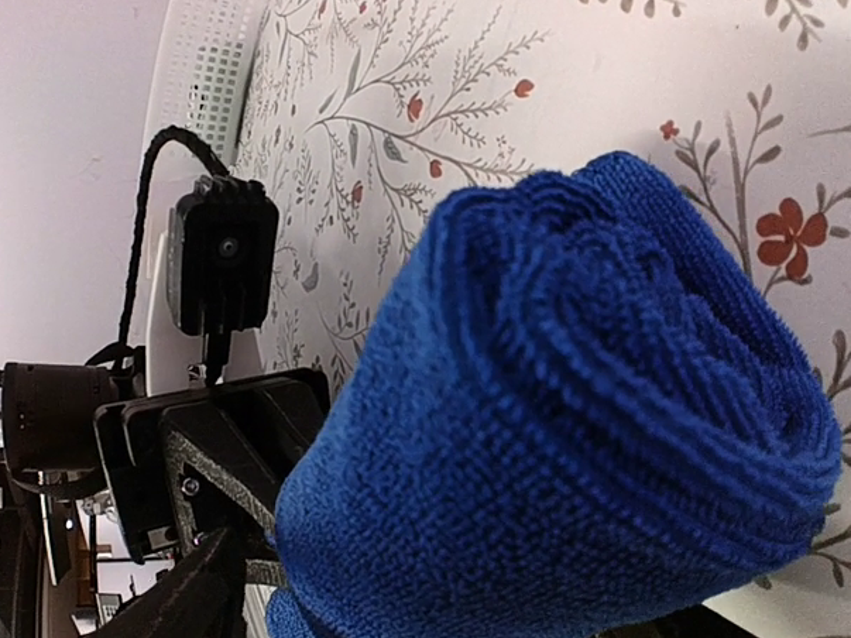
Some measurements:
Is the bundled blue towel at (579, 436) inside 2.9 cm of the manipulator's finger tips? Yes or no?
No.
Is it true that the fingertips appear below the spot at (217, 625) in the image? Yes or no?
No.
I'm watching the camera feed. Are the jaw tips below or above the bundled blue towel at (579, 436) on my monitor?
Below.
